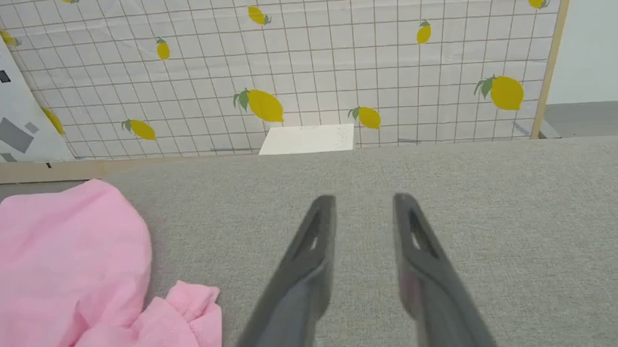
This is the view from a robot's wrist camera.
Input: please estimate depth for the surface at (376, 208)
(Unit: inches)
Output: ~12.9 in
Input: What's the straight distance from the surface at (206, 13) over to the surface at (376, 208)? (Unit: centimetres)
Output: ~68.2 cm
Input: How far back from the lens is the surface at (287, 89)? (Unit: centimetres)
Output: ~90.4 cm
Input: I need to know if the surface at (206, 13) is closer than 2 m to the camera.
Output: Yes
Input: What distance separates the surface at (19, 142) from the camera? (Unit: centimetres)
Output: ~109.3 cm
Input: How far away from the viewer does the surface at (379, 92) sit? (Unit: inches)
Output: ~34.6 in
